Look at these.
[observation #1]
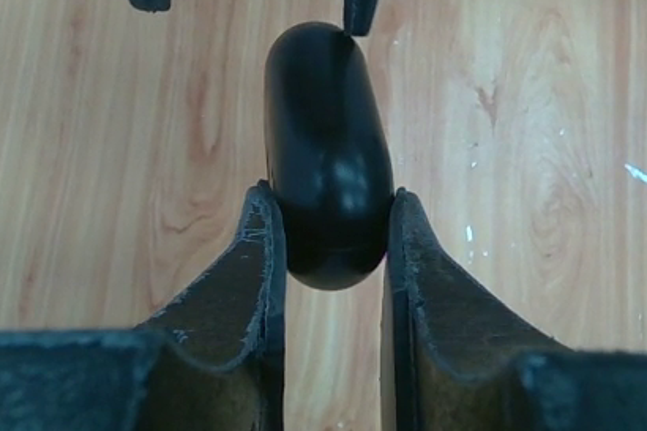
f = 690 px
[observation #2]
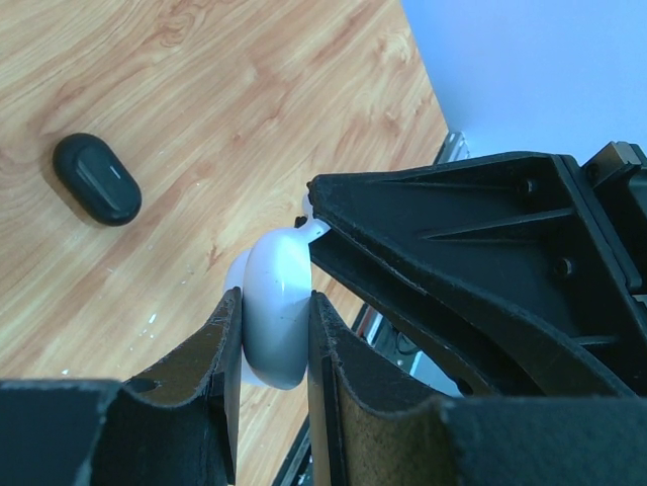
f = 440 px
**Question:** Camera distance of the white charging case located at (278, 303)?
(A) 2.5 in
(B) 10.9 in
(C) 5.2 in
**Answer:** C

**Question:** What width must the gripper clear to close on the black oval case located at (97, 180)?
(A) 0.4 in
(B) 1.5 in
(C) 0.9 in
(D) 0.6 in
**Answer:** B

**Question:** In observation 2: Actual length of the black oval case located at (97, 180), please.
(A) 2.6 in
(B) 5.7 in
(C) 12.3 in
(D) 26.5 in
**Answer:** A

